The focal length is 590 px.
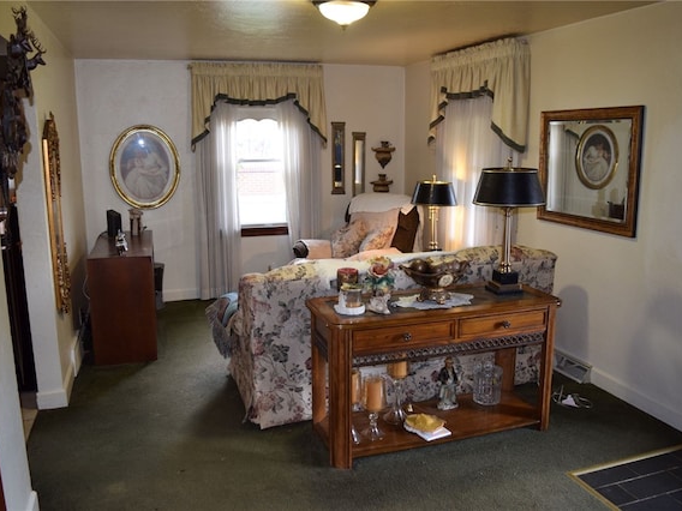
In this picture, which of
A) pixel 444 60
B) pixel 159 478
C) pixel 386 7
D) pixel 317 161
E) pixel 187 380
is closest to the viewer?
pixel 159 478

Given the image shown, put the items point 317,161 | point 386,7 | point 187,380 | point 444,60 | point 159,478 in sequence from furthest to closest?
point 317,161 → point 444,60 → point 187,380 → point 386,7 → point 159,478

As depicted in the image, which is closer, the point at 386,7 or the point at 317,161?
the point at 386,7

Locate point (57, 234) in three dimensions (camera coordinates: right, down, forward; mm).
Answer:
(-1826, -135, 3798)

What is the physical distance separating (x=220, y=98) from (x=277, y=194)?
3.78ft

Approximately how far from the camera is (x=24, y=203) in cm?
338

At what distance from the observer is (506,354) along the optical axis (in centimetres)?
362

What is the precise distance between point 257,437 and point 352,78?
4.13 m

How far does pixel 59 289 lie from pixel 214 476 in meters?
1.68

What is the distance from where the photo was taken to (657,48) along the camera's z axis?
3.28m

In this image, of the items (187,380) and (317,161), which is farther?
(317,161)

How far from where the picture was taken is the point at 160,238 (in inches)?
233

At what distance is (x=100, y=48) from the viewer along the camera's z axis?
485 centimetres

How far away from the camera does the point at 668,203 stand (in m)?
3.27

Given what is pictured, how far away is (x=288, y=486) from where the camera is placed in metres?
2.79

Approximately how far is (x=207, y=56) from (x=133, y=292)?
7.93 feet

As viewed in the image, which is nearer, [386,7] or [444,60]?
[386,7]

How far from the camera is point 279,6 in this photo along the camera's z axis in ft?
10.9

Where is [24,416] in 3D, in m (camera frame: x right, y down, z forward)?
(-1.87, 0.96, 3.50)

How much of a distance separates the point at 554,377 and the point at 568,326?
0.38 metres

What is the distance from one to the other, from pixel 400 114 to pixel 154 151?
261 centimetres

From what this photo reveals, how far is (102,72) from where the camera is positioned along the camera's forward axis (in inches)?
216

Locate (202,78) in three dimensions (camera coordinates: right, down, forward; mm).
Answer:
(-1318, -1685, 5598)
